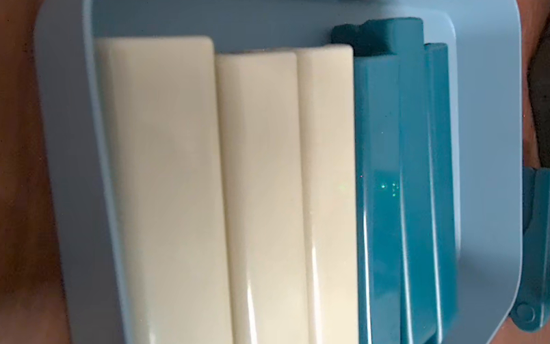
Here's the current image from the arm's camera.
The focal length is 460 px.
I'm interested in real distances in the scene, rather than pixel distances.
Question: Please compute the straight-line distance between point (364, 179) and point (25, 11).
Answer: 10.9 centimeters.

Question: What distance is point (25, 11) from the camera at?
Answer: 11.5 centimeters.

Question: Report the depth value at point (140, 47).
Answer: 9.7 centimeters.

Question: Tell me which of point (386, 62) and point (37, 189) sits nearer to the lens.
Answer: Point (37, 189).

Question: Kindly provide the distance between point (386, 62) and point (37, 189).
Answer: 11.5 centimeters.

Question: Find the real distance, not the image one, between point (140, 47) and point (296, 143).
Answer: 5.1 centimeters.

